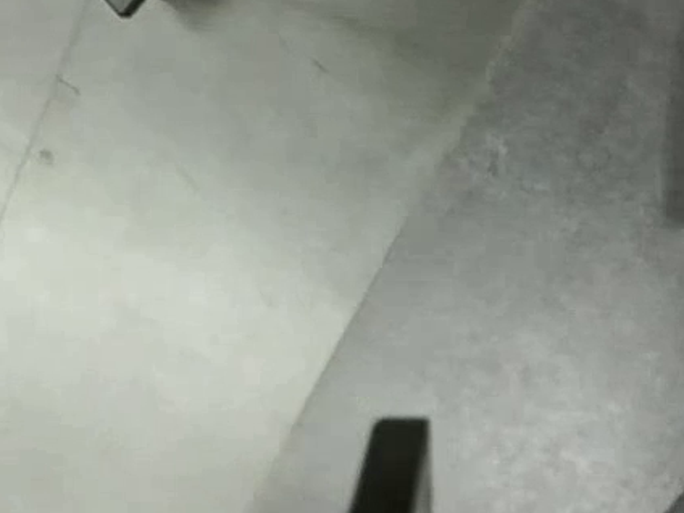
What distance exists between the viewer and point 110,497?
55.39 inches

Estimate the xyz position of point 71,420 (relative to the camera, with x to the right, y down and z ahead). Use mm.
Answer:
(-302, 189, 1410)

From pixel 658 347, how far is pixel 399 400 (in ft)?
0.197

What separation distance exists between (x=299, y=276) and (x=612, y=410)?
1.034m

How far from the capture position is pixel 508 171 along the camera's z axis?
0.249m

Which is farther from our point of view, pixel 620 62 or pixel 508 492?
pixel 508 492

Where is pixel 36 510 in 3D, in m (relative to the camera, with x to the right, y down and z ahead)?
(-0.351, 0.300, 1.447)

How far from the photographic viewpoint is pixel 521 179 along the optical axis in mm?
248

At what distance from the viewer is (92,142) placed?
134.5 centimetres

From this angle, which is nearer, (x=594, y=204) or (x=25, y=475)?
(x=594, y=204)

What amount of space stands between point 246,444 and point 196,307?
0.160 meters

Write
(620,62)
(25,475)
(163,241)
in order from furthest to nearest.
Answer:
(25,475)
(163,241)
(620,62)

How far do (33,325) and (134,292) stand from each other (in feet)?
0.447

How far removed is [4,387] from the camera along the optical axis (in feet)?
4.714

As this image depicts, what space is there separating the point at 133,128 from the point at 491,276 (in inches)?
43.59

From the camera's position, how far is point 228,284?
130.9cm

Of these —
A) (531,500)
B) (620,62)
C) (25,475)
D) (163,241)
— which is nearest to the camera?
(620,62)

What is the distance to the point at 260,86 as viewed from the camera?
4.137ft

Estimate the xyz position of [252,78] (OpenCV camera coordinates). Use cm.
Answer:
(-8.7, -18.2, 126.3)

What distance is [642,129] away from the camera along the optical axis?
0.236 m

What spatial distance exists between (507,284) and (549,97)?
41 mm

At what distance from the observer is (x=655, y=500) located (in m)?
0.245

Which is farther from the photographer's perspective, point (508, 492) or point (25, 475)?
point (25, 475)
